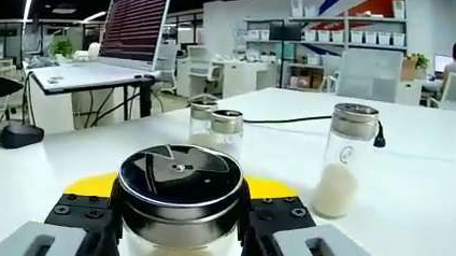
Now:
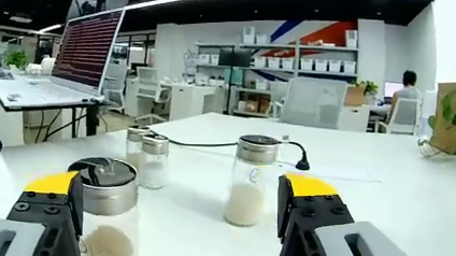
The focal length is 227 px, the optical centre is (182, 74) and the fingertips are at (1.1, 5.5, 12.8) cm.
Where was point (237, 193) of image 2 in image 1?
[328, 176]
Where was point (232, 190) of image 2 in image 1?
[324, 173]
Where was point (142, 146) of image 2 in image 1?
[210, 125]
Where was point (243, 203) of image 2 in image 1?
[336, 189]
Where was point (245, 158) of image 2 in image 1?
[343, 131]
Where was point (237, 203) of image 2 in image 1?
[328, 189]
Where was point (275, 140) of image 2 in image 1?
[373, 109]
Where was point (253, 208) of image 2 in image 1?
[346, 194]
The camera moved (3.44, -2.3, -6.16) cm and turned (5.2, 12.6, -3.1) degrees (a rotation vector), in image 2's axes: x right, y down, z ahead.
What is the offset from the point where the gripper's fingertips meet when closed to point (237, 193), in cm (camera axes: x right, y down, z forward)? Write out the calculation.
Match in image 1: (328, 176)
Lens distortion: too large to triangulate
Depth ≈ 26.1 cm
Right of the camera ≈ 7.2 cm
Down from the camera ≈ 15.4 cm
From the fingertips = (right, down, depth) - fingertips = (7.2, 15.4, 26.1) - (1.1, 5.5, 12.8) = (6.1, 9.9, 13.3) cm
Between the fingers? no
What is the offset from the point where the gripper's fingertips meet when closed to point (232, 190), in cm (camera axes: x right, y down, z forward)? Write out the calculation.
Match in image 1: (324, 173)
Lens distortion: too large to triangulate
Depth ≈ 26.7 cm
Right of the camera ≈ 6.7 cm
Down from the camera ≈ 15.4 cm
From the fingertips = (right, down, depth) - fingertips = (6.7, 15.4, 26.7) - (1.1, 5.5, 12.8) = (5.6, 9.9, 13.9) cm
Between the fingers? no
